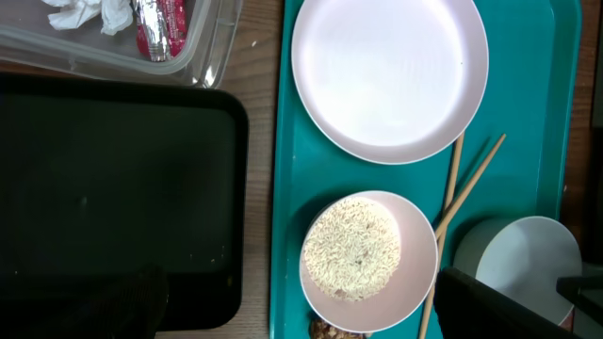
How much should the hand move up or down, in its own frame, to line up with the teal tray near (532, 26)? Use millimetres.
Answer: The up/down offset of the teal tray near (532, 26) from the tool axis, in gripper coordinates, is 68 mm up.
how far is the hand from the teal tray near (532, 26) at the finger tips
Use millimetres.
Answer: 375 mm, roughly.
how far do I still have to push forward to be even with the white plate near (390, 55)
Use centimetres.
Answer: It's 23.2 cm.
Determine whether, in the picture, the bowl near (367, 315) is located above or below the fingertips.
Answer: The bowl near (367, 315) appears below the fingertips in the picture.
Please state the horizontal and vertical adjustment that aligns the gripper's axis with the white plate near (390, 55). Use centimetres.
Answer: The gripper should go 8.2 cm right and 4.3 cm up.
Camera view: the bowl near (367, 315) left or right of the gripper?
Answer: Right, no doubt.
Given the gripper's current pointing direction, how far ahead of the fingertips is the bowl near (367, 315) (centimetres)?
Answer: Roughly 11.3 cm ahead of the tips.
